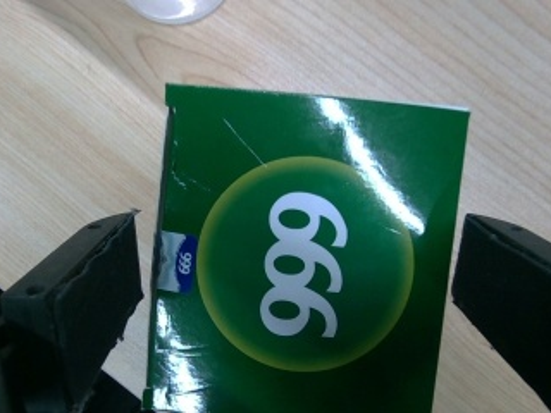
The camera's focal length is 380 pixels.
the point at 229,47 depth (from camera) (mm): 167
depth at the point at 500,394 (mm): 172
the point at 55,339 compared to the point at 331,363, nearer: point at 55,339
camera range to the point at 290,207 (mm): 93
sensor-to-point at 340,205 distance (mm): 93
viewer distance to the point at 93,126 (mm): 169
